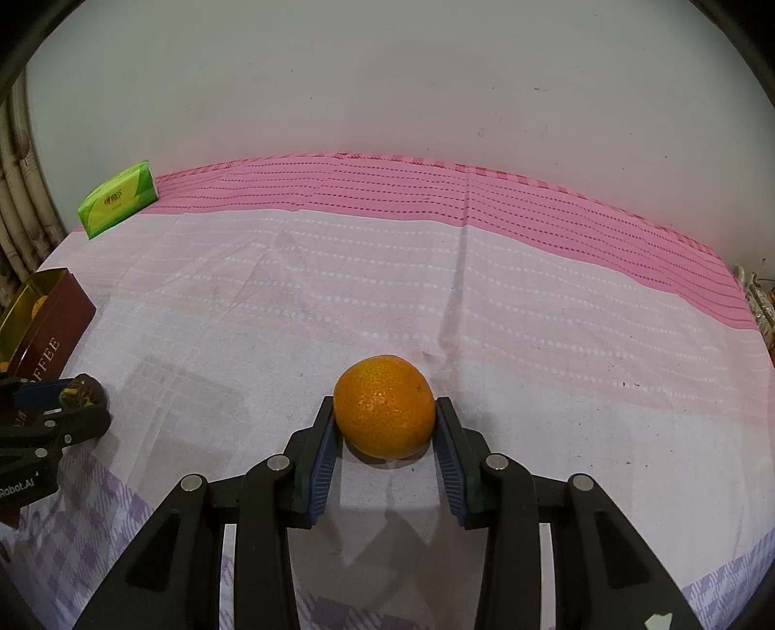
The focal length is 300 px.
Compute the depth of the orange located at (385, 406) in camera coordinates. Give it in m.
0.095
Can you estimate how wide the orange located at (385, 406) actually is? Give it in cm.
3.6
